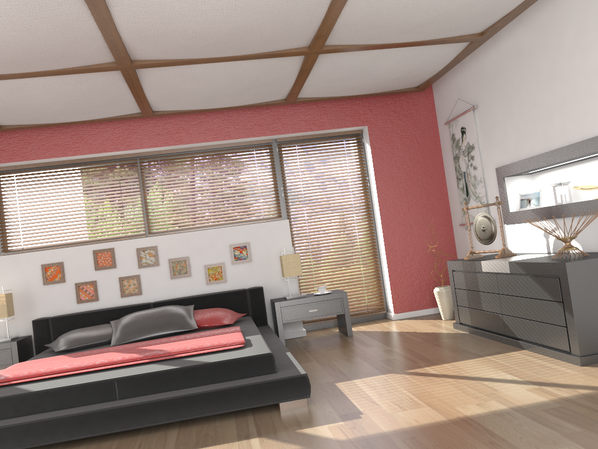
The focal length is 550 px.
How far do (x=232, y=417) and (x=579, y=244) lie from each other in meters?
2.73

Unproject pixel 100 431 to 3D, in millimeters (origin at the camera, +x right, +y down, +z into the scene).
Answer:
(-1069, 1116, 2978)

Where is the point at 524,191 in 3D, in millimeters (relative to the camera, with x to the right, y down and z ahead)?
(1999, -290, 4897)

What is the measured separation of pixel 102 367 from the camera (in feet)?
11.3

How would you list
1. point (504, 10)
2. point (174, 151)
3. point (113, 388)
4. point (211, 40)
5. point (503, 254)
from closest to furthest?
point (113, 388) < point (211, 40) < point (504, 10) < point (503, 254) < point (174, 151)

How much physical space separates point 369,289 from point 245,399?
10.3ft

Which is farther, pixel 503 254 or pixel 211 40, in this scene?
pixel 503 254

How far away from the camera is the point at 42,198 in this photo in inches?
222

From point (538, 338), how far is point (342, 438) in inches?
69.6

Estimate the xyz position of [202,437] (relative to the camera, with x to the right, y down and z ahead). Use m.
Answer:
(-0.50, 1.10, 2.87)

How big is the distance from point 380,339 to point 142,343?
6.69ft

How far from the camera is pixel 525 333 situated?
3.82m

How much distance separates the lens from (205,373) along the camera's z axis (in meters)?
3.22

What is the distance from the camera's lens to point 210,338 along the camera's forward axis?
3861mm

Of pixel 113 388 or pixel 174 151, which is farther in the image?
pixel 174 151

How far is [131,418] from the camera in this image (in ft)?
9.84

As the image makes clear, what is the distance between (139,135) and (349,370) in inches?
127

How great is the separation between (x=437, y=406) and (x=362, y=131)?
3854 mm

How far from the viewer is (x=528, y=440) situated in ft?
7.46

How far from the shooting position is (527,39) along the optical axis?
14.1ft

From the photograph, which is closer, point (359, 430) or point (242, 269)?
point (359, 430)

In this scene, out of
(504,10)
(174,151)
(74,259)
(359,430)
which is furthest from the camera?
(174,151)

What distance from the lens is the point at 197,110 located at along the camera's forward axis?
540 cm
